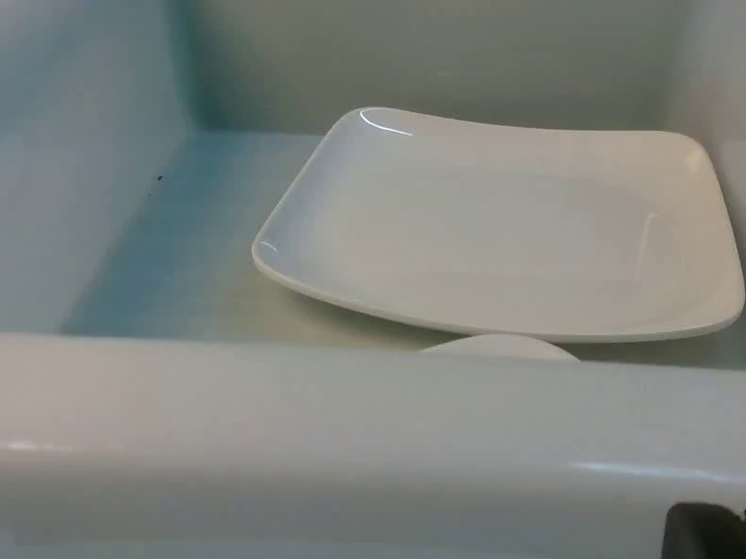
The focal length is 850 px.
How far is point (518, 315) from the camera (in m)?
0.383
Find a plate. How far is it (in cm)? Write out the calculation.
Position in the image: (460, 227)
Edges: (274, 209), (734, 247)
Apparent size = sqrt((734 - 274)^2 + (247 - 209)^2) = 462 px
True size ≈ 23.1 cm
Depth = focal length * true size / apparent size = 850 * 23.1 / 462 = 42.5 cm
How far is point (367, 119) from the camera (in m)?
0.548
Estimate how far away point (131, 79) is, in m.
0.490
